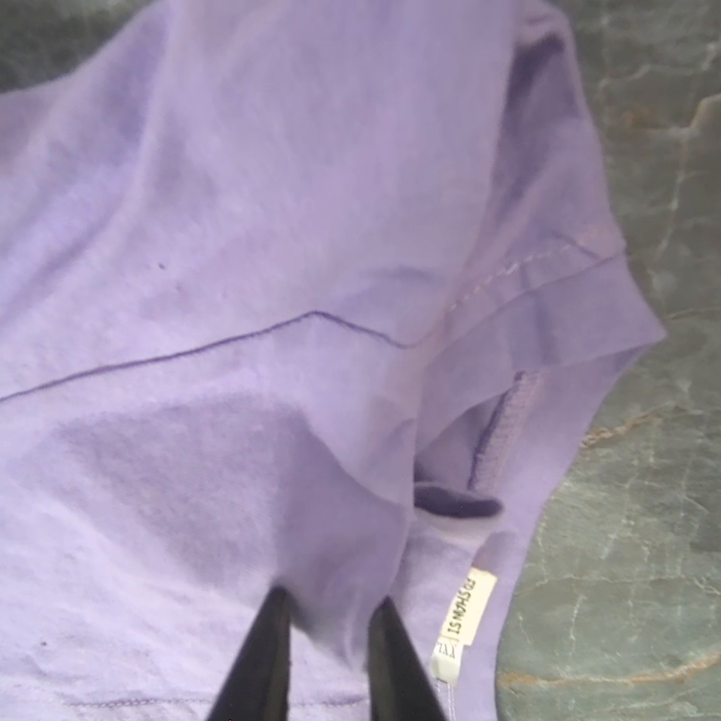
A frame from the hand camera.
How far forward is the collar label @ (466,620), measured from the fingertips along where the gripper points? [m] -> Approx. 0.03 m
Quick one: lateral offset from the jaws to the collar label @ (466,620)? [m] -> 0.04 m right
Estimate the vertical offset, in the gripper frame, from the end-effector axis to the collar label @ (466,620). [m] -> 0.04 m down
